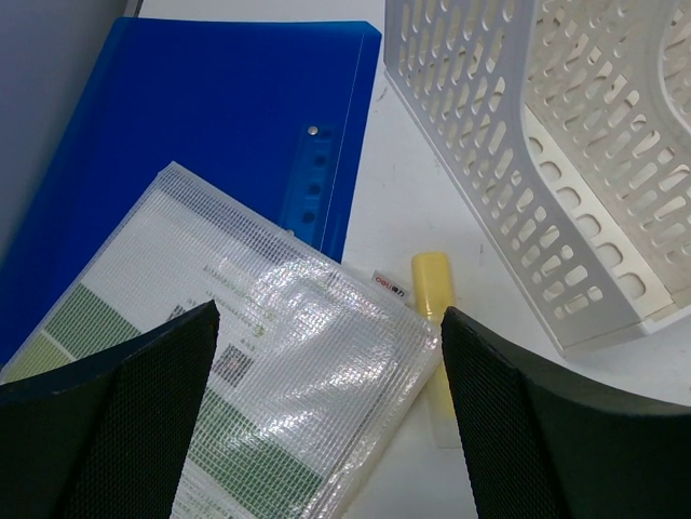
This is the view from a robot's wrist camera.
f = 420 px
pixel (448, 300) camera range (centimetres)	26.5
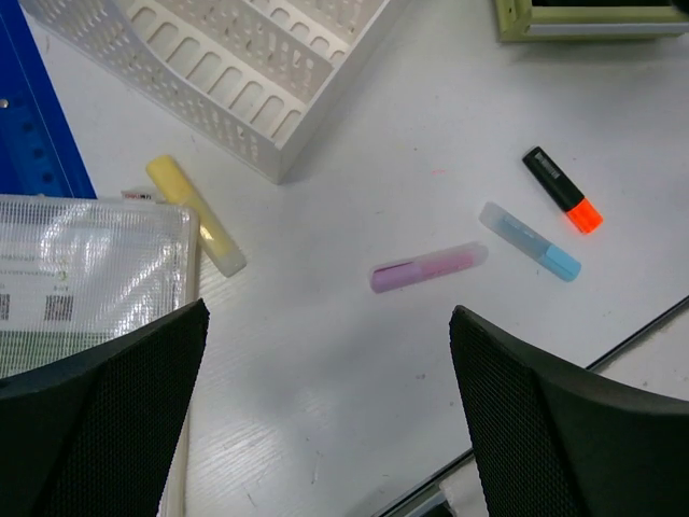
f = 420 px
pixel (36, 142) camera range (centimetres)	34.9
